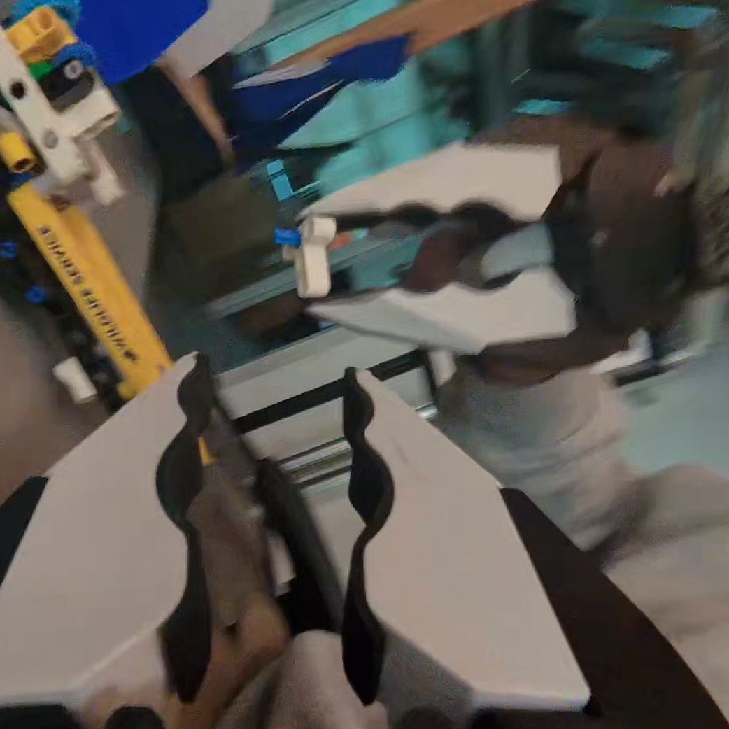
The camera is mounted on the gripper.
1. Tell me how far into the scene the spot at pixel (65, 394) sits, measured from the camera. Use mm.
196 millimeters
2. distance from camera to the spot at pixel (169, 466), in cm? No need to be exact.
9 centimeters
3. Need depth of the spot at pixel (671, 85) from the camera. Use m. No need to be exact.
2.69 meters
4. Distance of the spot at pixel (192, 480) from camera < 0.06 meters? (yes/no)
no
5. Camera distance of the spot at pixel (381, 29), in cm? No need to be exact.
265 centimeters
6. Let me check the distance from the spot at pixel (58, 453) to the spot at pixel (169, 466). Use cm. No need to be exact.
11 centimeters
